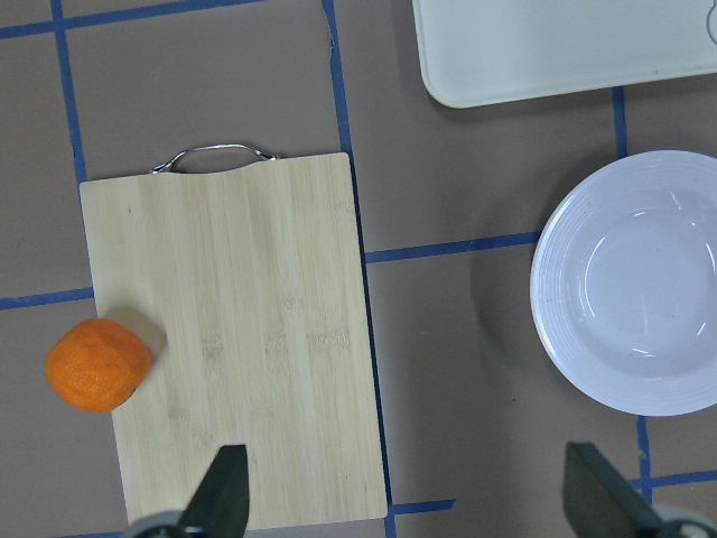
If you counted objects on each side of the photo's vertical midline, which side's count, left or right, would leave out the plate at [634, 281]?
left
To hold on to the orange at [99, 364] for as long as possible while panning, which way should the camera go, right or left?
left
